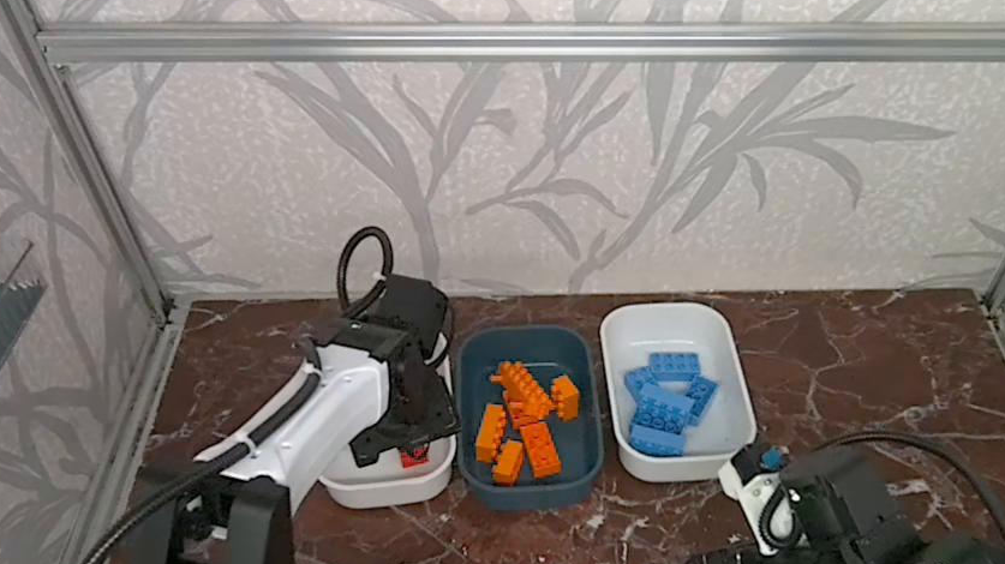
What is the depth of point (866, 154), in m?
1.11
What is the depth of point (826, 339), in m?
1.19
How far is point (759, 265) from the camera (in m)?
1.24
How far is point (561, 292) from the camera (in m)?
1.27
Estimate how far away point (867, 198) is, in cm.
115.6
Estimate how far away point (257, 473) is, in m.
0.55
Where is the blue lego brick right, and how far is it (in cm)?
(639, 382), 110.9 cm
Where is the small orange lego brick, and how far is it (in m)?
(563, 396), 1.070 m
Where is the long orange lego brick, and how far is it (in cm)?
(520, 389), 108.4 cm
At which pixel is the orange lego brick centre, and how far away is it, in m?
(506, 472), 1.025 m
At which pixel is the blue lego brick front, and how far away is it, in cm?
(700, 390), 109.1 cm
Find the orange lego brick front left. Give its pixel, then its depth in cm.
(543, 451), 104.4 cm
